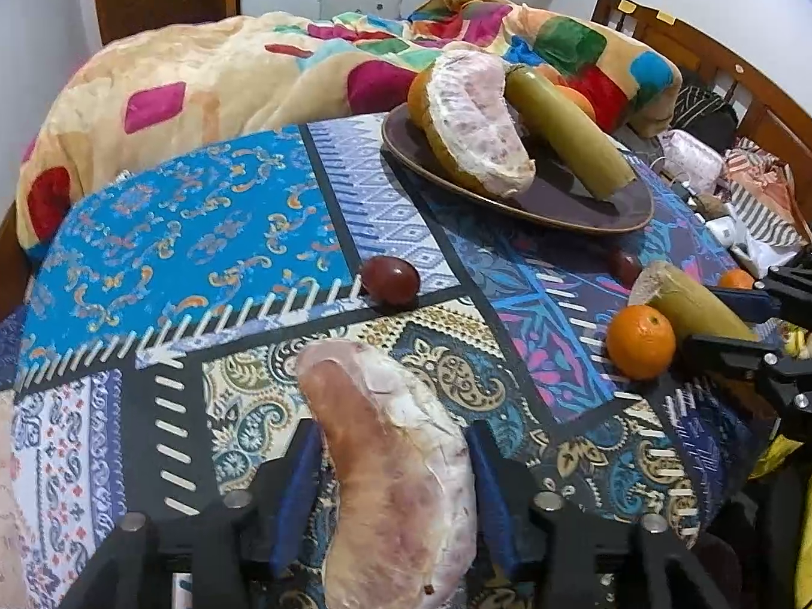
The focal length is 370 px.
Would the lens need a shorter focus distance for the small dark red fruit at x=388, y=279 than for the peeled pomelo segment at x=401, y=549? no
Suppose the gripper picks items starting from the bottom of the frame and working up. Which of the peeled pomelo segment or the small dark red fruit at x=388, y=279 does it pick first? the peeled pomelo segment
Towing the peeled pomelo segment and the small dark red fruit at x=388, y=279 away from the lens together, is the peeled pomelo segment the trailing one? yes
